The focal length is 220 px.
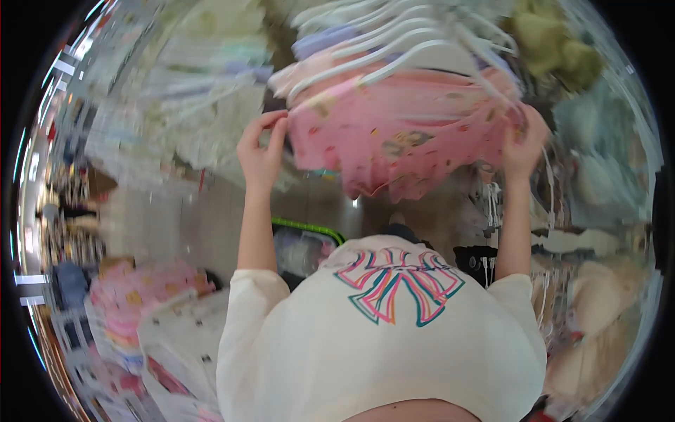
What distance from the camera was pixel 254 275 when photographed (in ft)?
1.012

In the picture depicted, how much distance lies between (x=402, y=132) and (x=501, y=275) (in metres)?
0.335

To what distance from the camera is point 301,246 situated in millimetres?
1152

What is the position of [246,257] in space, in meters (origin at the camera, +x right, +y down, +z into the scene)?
(-0.152, 0.062, 0.323)

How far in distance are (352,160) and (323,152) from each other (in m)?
0.069

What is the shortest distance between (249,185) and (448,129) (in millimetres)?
341

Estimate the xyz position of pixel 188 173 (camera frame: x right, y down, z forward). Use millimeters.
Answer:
(-673, -203, 770)

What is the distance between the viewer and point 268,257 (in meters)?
0.344

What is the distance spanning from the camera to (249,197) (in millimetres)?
304

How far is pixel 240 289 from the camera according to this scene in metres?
0.301

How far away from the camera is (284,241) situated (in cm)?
122.9

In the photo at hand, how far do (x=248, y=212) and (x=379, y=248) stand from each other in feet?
0.707

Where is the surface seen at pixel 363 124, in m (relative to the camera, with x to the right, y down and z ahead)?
(0.036, -0.150, 0.319)

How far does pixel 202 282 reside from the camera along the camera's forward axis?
87.3 centimetres

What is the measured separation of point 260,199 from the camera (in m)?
0.307

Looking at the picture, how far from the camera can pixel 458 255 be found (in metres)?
0.919

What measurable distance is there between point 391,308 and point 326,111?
267 millimetres
